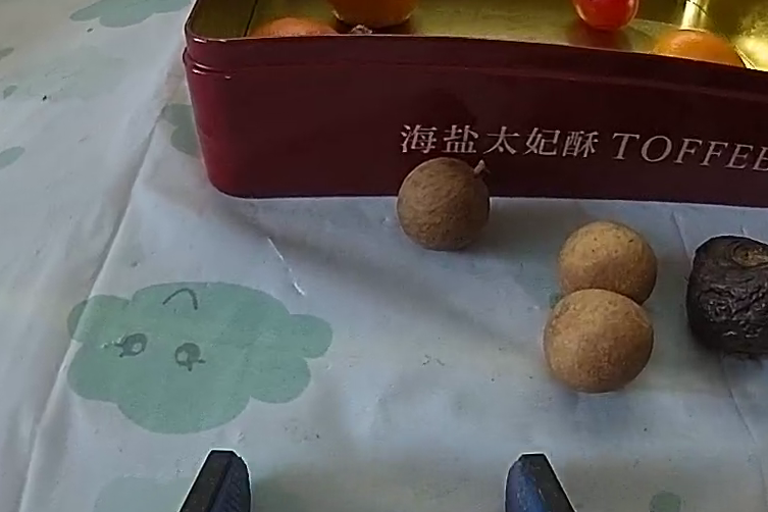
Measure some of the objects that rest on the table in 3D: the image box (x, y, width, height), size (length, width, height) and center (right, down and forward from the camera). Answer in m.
brown longan fruit: [543, 289, 111, 104]; [0.023, 0.018, 0.021]; [0.047, 0.021, 0.135] m
brown longan fruit: [396, 156, 94, 95]; [0.023, 0.017, 0.021]; [0.015, -0.010, 0.163] m

